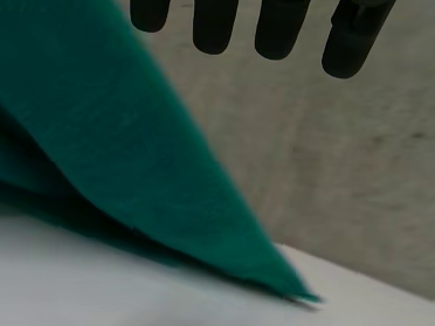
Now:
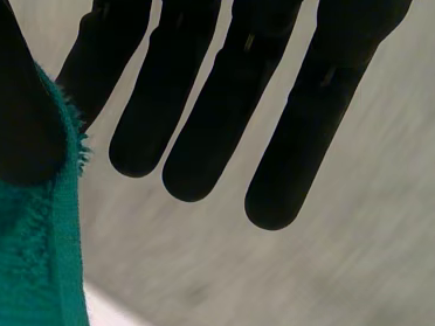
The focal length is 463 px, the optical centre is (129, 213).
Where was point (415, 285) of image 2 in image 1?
out of view
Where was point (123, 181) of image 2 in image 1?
[342, 137]
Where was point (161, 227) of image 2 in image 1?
[401, 176]
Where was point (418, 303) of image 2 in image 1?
out of view
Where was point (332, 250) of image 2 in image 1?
out of view
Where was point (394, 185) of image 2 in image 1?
out of view
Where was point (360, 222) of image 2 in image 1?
out of view
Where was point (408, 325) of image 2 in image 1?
out of view
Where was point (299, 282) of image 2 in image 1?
out of view
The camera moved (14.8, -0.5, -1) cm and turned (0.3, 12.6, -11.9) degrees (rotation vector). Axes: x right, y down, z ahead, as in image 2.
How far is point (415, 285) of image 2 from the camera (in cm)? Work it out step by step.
Same point in image 1: out of view, so can't triangulate
Depth by eye ≈ 47.7 cm
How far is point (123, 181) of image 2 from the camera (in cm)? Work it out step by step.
Same point in image 1: (342, 137)
Lens distortion: small
Without the rotation = (342, 137) rotated by (-0.3, -12.6, 11.9) degrees = (239, 177)
Shift in x = 239 - 123 = 116 px
Pixels from centre = 239 - 129 = 110 px
Depth = (focal length · move right - pixels from centre · move ahead) / shift = (463 · 14.8 - 110 · (-1)) / 116 = (6852.4 - (-110)) / 116 = 6962.4 / 116 = 60.0 cm
